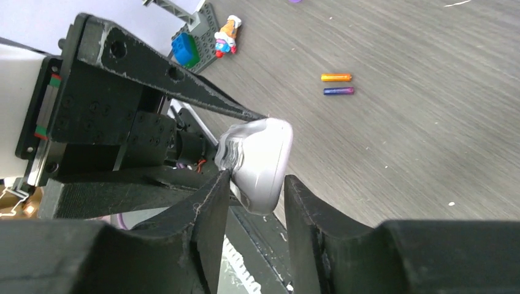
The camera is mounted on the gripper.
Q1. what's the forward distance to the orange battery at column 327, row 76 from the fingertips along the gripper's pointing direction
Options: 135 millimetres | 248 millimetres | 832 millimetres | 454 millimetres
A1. 248 millimetres

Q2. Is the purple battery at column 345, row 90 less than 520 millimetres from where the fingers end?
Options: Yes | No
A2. Yes

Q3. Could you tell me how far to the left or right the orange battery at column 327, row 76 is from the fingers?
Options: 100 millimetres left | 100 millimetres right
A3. 100 millimetres right

